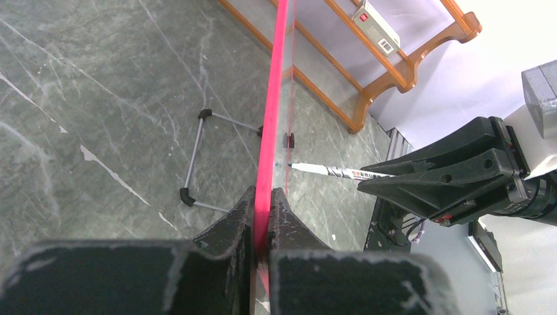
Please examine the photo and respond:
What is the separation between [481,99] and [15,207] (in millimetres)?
898

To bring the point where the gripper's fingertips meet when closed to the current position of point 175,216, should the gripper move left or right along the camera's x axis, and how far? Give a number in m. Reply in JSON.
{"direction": "left", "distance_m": 0.119}

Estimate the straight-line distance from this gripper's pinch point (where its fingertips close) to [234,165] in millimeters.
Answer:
287

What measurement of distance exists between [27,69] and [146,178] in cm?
17.4

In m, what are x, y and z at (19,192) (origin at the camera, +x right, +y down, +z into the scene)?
(-0.244, 0.031, 0.264)

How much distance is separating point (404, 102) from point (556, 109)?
64.3 centimetres

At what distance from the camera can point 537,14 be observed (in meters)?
0.57

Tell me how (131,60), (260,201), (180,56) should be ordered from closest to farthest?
(260,201) → (131,60) → (180,56)

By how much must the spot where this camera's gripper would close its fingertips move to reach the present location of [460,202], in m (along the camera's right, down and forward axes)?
(0.173, 0.022, 0.107)

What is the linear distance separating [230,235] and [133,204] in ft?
0.92

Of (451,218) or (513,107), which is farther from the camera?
(513,107)

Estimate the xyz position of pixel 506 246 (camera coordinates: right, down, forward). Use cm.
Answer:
(74.3, 28.3, 90.8)

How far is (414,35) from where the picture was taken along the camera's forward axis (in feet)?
2.16

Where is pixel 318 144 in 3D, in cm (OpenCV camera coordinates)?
(8.4, -3.0, 58.1)

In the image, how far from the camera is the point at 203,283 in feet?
0.14

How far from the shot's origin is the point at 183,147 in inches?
15.30

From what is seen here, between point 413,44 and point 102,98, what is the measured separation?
65.9 cm

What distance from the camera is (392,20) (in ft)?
2.15

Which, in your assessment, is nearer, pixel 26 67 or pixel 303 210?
pixel 26 67

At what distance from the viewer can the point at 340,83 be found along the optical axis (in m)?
0.72

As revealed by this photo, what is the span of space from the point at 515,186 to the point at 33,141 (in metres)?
0.44

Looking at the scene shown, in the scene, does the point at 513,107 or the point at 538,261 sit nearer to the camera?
the point at 513,107

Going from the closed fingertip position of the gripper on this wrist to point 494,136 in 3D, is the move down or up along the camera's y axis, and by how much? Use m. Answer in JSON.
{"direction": "up", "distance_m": 0.037}

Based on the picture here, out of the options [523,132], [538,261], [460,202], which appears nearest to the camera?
[523,132]

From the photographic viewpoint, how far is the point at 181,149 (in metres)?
0.39

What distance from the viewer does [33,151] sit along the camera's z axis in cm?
28.3

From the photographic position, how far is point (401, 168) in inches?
10.99
